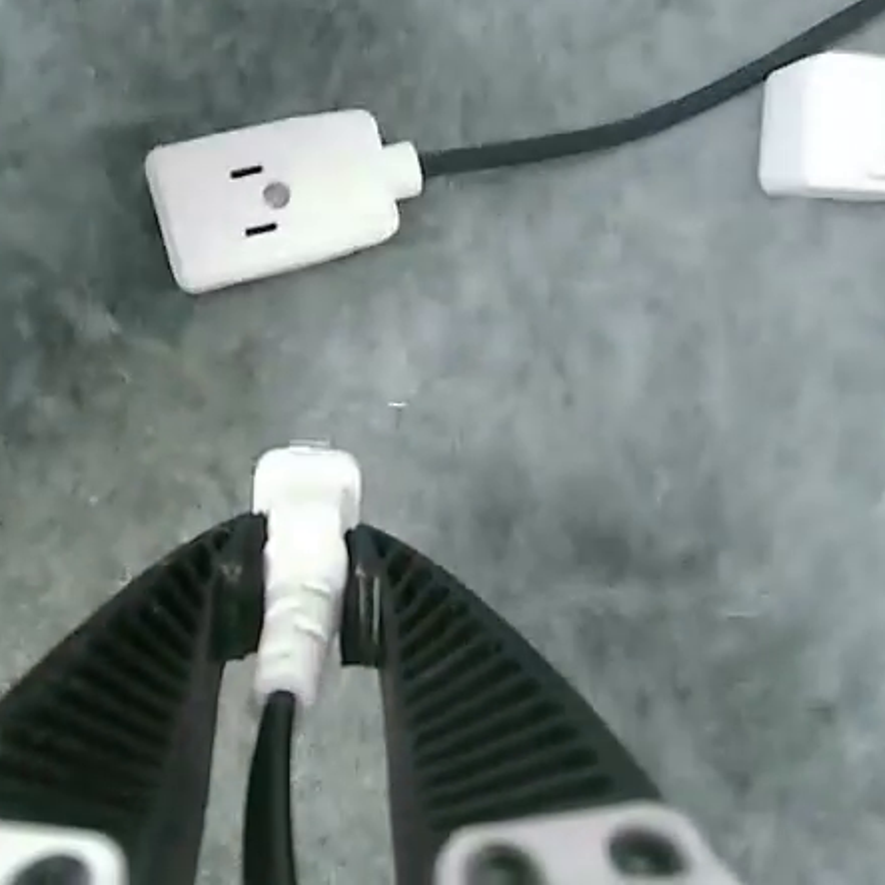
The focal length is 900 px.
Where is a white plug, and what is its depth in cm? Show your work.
Location: (288, 194)
Edges: (160, 224), (419, 161)
Size in pixels = √((419 - 160)² + (224 - 161)²) = 267 px
True size ≈ 5.7 cm
Depth = focal length × true size / size in pixels = 900 × 5.7 / 267 = 19.2 cm
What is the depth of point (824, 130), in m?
0.206
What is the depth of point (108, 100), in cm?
20.0
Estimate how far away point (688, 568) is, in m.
0.227
